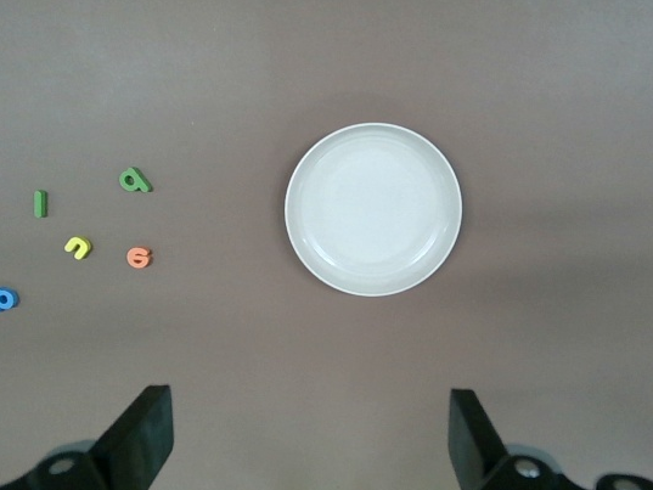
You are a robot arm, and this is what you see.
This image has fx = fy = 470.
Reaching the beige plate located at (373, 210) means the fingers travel 4.7 cm to the right, 3.5 cm up and 39.1 cm forward.
